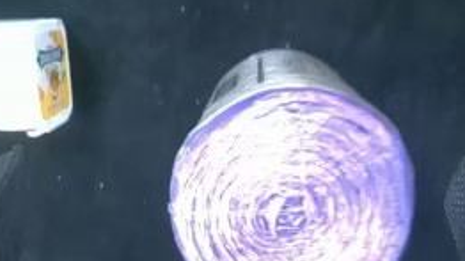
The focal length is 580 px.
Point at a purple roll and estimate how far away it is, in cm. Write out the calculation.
Pixel: (293, 171)
Endpoints: (192, 132), (400, 257)
Span in the image = √((400 - 192)² + (257 - 132)²) = 243 px
Physical span ≈ 6.2 cm
Depth = focal length · physical span / span in the image = 580 · 6.2 / 243 = 14.8 cm
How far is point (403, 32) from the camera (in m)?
0.234
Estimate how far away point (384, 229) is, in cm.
14.5
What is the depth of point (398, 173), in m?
0.142
